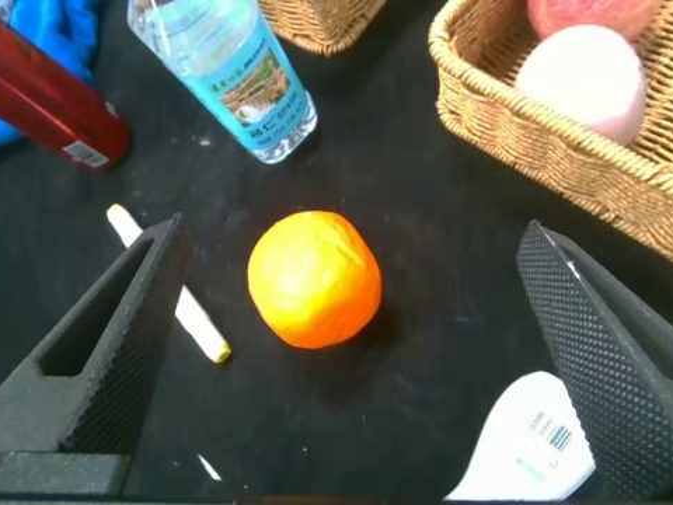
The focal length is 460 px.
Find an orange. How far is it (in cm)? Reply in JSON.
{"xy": [314, 278], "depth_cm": 22.6}
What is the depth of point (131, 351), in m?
0.088
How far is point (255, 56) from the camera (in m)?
0.243
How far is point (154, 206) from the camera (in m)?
0.355
